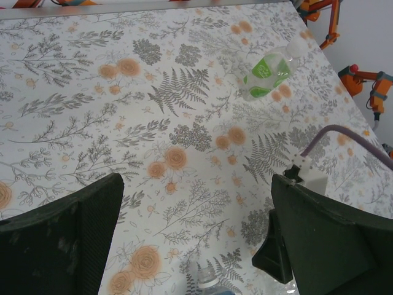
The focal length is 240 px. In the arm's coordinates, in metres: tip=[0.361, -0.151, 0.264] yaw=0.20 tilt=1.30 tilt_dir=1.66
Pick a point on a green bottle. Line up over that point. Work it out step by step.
Green bottle: pixel (264, 74)
Spot straight below the gripper: (135, 221)
Error right in the image ≈ 0.209 m
Error up in the image ≈ 0.281 m
Image right, in the arm's axes = (cos(yaw), sin(yaw)) = (cos(0.20), sin(0.20)) = (0.980, 0.199)
Image up, in the arm's axes = (-sin(yaw), cos(yaw)) = (-0.199, 0.980)
Move = error right · image right + error up · image up = 0.209 · (0.980, 0.199) + 0.281 · (-0.199, 0.980) = (0.149, 0.317) m
Target = tip + move = (0.361, -0.151) + (0.149, 0.317) = (0.510, 0.166) m
Distance to move = √(0.149² + 0.317²) = 0.350 m
Lined up already (within 0.02 m)? 0.350 ≥ 0.02, so no
